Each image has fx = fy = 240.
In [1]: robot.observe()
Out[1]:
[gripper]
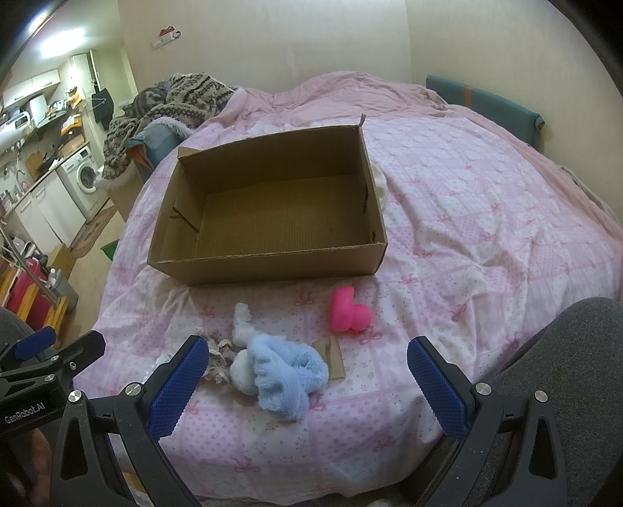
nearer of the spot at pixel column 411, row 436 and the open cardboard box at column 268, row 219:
the spot at pixel column 411, row 436
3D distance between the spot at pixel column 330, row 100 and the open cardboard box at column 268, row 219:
120.8 centimetres
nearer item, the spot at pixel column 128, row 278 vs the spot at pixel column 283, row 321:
the spot at pixel column 283, row 321
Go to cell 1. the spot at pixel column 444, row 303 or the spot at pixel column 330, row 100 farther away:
the spot at pixel column 330, row 100
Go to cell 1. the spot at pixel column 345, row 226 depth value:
34.2 centimetres
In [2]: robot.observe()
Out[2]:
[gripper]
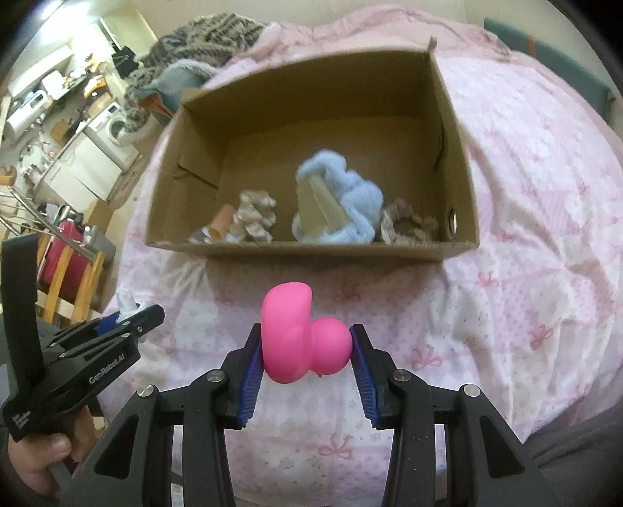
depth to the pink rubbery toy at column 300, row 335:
9.1 centimetres
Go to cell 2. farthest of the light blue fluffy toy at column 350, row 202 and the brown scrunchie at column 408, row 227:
the brown scrunchie
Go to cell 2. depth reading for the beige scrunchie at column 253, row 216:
24.2 centimetres
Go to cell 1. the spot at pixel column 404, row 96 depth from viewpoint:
100.7 centimetres
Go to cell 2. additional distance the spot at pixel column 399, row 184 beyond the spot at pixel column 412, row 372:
6.5 centimetres
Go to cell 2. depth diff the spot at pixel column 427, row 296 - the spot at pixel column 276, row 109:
-5.5 centimetres
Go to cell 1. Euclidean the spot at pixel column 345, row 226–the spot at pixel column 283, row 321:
16.3 centimetres
